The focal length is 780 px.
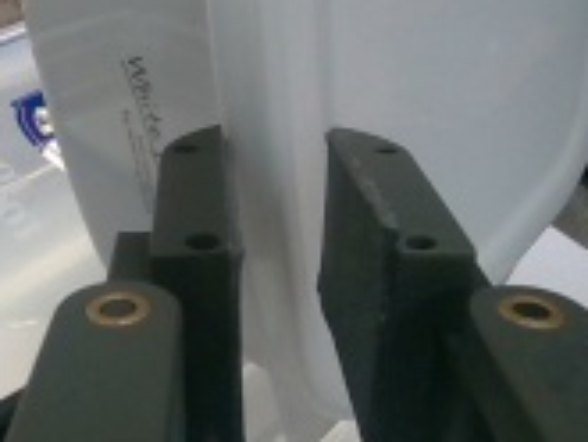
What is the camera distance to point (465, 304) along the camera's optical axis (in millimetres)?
80

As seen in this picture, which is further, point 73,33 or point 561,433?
point 73,33

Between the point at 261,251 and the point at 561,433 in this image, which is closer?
the point at 561,433

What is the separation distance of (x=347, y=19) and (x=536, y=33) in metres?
0.064

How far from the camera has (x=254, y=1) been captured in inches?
4.27

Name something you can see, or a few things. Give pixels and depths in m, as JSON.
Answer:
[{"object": "container", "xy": [415, 19], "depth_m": 0.153}]

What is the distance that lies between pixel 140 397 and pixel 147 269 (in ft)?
0.085

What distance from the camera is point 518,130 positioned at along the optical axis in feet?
0.611

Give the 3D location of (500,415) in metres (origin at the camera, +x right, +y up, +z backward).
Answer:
(0.018, -0.017, -0.069)

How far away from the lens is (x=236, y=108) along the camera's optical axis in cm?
11.8

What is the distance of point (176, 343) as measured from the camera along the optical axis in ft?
0.225

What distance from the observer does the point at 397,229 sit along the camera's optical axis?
0.087 metres

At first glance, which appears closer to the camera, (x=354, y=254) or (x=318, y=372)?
(x=354, y=254)

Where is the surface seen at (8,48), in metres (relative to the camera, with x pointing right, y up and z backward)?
(-0.086, 0.052, -0.226)

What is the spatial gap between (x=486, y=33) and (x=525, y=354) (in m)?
0.115

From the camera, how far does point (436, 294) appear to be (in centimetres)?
8.4

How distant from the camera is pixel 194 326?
81 mm

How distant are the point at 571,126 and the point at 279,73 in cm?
10.9
